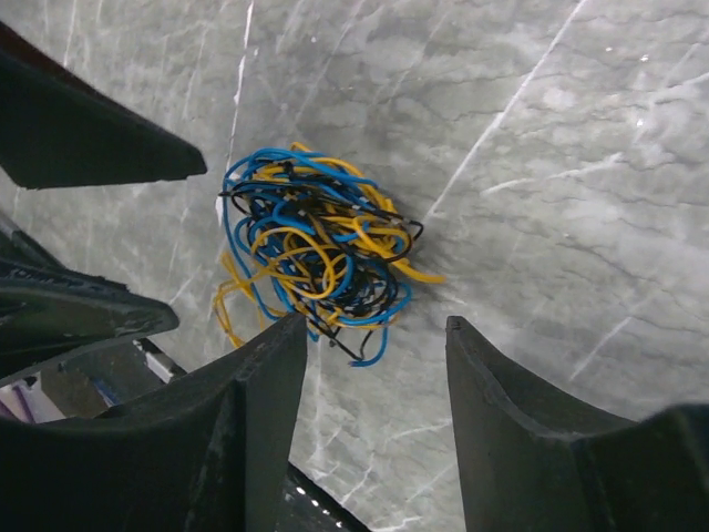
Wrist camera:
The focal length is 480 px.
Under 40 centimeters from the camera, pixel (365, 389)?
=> Yep.
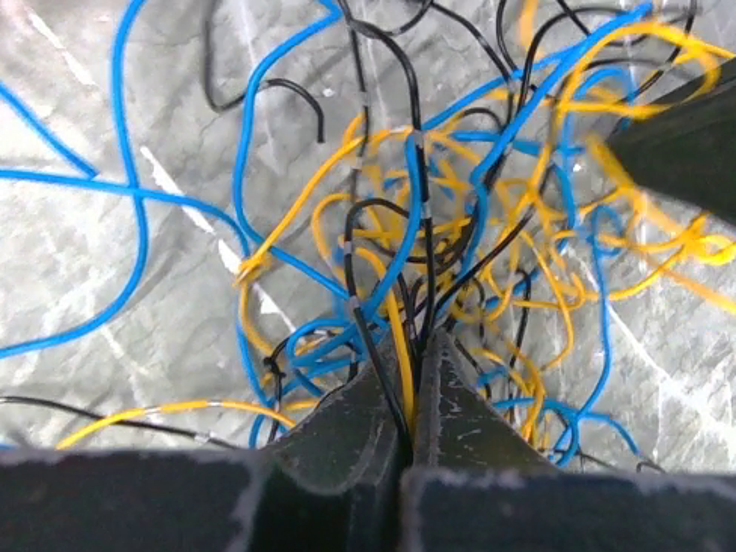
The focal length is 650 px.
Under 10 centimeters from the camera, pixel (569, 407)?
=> Nope.
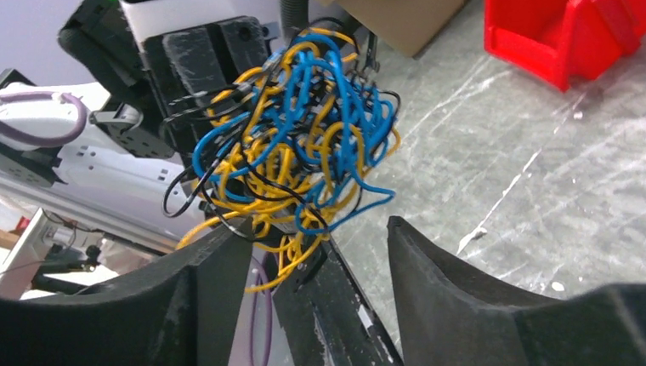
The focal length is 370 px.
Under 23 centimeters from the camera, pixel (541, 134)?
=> Nope.
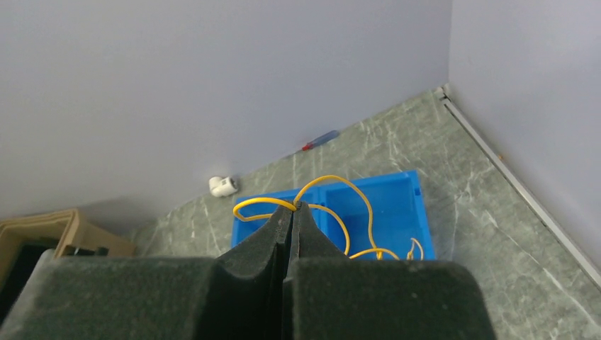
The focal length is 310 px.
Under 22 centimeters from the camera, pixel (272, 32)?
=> Nope.
